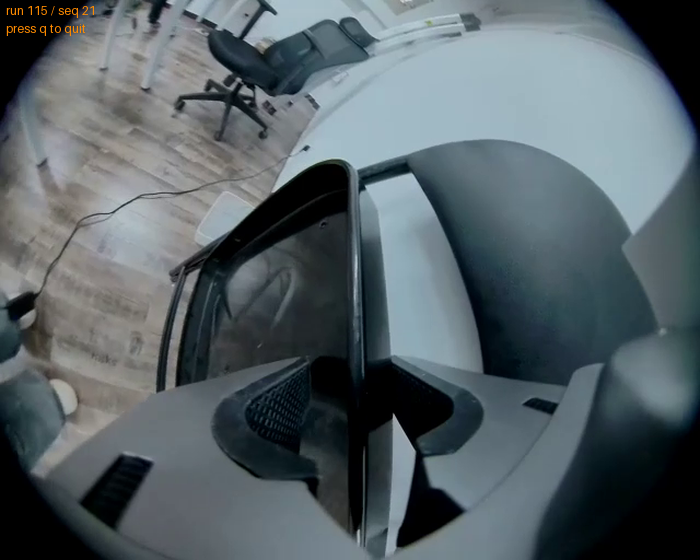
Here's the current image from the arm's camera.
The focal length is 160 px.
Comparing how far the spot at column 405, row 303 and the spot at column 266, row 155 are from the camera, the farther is the spot at column 266, row 155.
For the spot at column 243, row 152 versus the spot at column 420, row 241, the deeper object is the spot at column 243, row 152.
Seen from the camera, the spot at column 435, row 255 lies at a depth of 0.200 meters.
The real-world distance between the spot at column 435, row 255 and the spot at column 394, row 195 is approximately 0.146 meters.
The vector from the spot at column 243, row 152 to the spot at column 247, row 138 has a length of 0.168 meters.
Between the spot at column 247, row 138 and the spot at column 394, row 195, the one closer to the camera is the spot at column 394, row 195.
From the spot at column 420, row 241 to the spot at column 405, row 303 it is 0.091 meters.
